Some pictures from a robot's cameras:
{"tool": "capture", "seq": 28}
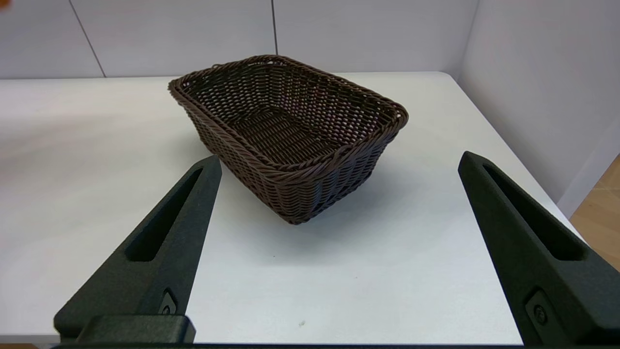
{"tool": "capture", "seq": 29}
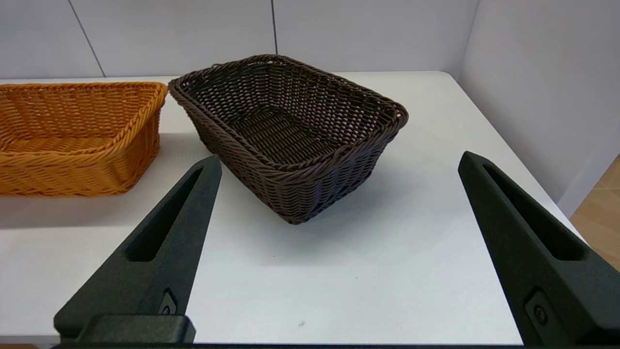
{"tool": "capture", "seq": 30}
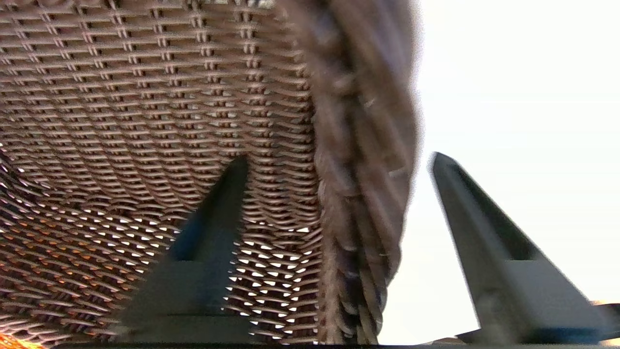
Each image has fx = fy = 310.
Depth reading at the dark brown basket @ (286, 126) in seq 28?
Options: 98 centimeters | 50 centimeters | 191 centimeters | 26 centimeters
50 centimeters
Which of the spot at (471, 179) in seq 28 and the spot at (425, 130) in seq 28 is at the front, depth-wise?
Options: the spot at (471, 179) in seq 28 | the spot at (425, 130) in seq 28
the spot at (471, 179) in seq 28
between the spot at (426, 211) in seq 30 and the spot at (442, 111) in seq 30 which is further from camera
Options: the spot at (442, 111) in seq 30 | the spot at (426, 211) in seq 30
the spot at (426, 211) in seq 30
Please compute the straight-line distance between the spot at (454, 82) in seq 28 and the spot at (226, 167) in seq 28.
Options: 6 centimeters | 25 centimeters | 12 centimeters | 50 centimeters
50 centimeters
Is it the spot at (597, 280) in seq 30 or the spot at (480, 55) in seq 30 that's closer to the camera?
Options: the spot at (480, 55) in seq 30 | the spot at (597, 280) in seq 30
the spot at (480, 55) in seq 30
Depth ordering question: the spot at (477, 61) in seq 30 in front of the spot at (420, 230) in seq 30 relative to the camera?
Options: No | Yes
Yes
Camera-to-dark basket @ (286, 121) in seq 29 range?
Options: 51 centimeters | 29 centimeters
51 centimeters
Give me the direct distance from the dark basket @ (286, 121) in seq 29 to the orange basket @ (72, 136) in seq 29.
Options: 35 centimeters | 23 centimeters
35 centimeters
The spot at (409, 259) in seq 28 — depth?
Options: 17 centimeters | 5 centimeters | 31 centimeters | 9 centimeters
31 centimeters
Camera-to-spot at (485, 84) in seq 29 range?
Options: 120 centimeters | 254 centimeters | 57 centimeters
57 centimeters
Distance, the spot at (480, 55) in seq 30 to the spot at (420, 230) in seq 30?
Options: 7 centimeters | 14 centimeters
14 centimeters
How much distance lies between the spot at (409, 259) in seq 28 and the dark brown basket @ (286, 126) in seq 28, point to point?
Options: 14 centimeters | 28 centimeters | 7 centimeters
28 centimeters
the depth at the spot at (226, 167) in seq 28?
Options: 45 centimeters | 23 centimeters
45 centimeters
